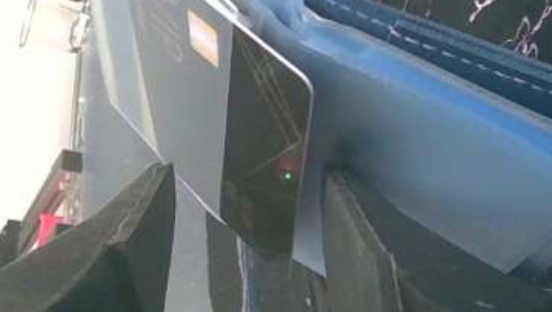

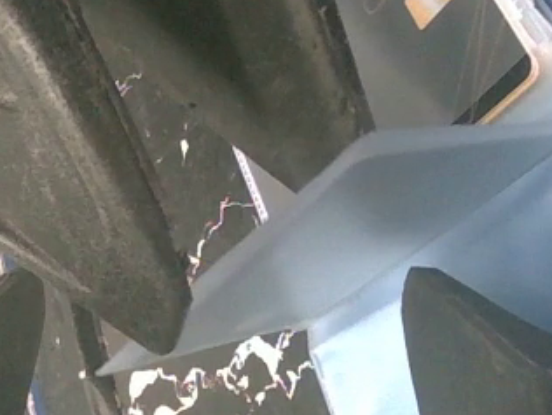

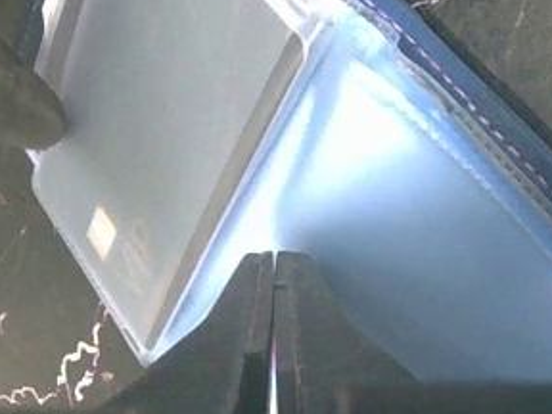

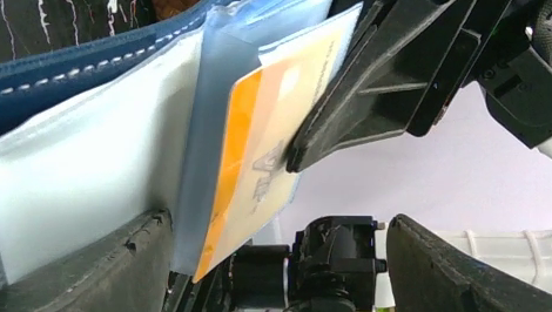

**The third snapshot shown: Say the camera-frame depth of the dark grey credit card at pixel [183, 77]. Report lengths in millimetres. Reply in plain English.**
The estimated depth of the dark grey credit card at pixel [183, 77] from the camera is 158mm.

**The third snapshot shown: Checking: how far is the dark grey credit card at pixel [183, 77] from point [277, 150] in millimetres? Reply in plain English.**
The estimated distance from point [277, 150] to the dark grey credit card at pixel [183, 77] is 26mm.

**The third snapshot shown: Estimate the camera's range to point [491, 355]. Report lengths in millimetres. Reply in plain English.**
Along the camera's viewing axis, point [491, 355] is 126mm out.

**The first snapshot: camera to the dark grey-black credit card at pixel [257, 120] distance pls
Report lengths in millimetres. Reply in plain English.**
From the lens, the dark grey-black credit card at pixel [257, 120] is about 130mm away.

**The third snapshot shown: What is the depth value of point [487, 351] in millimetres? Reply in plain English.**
Along the camera's viewing axis, point [487, 351] is 126mm out.

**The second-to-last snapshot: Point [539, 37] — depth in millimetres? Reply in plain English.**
Point [539, 37] lies at roughly 116mm from the camera.

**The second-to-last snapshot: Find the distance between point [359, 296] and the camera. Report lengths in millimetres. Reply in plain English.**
The range from the camera to point [359, 296] is 141mm.

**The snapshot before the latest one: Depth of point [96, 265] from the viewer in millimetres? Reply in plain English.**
Point [96, 265] appears at a camera distance of 190mm.

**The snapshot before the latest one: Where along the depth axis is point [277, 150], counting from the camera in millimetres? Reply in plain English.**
Point [277, 150] has a depth from the camera of 145mm.

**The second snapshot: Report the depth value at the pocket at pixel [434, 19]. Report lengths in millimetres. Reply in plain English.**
As far as I can tell, the pocket at pixel [434, 19] is 161mm from the camera.

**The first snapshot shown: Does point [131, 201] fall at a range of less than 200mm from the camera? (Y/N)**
Y

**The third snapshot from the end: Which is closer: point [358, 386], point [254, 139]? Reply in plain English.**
Weighing point [358, 386] against point [254, 139] for camera distance, the nearer is point [254, 139].

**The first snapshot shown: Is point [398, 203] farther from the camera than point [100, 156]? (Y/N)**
N

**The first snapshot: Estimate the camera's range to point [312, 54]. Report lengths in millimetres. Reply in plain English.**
In camera coordinates, point [312, 54] has a depth of 112mm.

